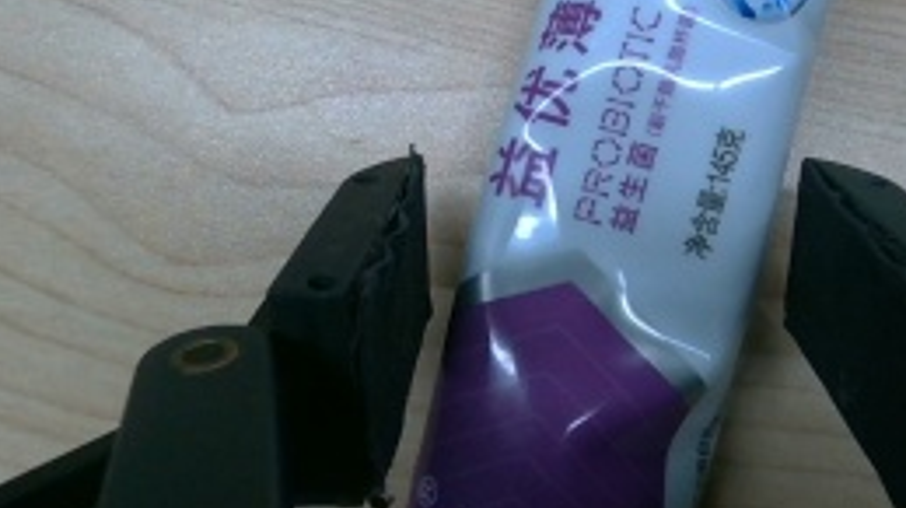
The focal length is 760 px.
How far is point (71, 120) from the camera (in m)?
0.121
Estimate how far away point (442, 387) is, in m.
0.091
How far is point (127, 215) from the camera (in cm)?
11.9
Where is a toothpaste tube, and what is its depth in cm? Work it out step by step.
Position in the image: (645, 138)
Edges: (492, 167), (764, 246)
Size in pixels = sqrt((764 - 492)**2 + (246 - 167)**2) = 283 px
Physical size ~ 3.6 cm
Depth = focal length * physical size / size in pixels = 760 * 3.6 / 283 = 9.7 cm
